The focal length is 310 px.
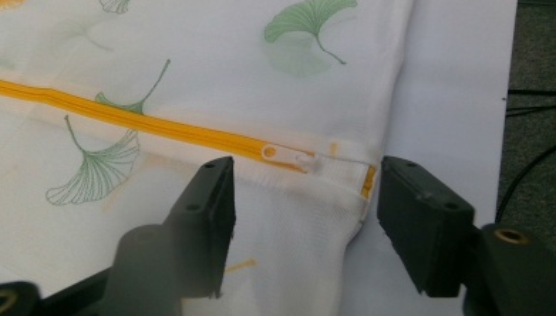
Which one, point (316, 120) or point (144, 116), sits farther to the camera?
point (144, 116)

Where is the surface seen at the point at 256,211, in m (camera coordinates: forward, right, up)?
(0.140, -0.010, -0.024)

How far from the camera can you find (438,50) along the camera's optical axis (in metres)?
0.16

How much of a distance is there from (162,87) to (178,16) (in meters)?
0.06

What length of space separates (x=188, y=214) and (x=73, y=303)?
0.03m

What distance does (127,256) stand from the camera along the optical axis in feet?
0.20

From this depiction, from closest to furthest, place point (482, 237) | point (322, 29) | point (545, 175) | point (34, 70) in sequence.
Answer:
point (482, 237) < point (322, 29) < point (34, 70) < point (545, 175)

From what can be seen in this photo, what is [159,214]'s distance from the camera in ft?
0.48

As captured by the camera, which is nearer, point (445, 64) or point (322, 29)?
point (445, 64)

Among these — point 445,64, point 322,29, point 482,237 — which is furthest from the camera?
point 322,29

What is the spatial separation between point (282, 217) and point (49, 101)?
0.559ft

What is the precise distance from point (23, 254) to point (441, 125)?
215 mm

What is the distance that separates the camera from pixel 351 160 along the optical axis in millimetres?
139

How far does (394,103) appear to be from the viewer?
0.502ft

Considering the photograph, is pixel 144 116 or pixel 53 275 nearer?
pixel 53 275

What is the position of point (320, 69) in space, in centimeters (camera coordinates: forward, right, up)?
(16.9, 2.3, 4.9)

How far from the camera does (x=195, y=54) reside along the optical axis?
19.0 cm

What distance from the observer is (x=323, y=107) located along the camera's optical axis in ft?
0.52

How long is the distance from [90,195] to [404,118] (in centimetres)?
16.2

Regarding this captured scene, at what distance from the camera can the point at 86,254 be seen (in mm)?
148

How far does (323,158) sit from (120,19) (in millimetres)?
182

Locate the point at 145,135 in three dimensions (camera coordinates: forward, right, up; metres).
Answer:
(0.168, -0.072, 0.012)

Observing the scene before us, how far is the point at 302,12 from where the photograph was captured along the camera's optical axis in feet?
0.62
